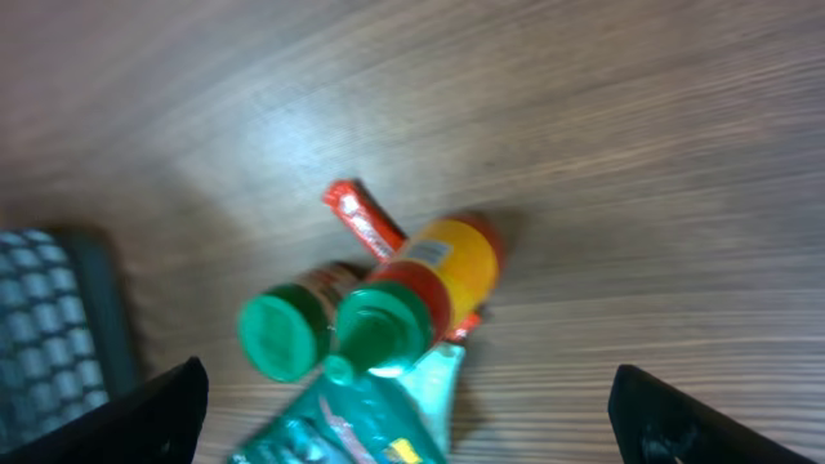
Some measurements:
What's the forward offset of the bottle at 422,291 from the fingertips along the tool axis?

~3.2 inches

The bottle at 422,291 sideways from the fingers: how far?

0.2 inches to the right

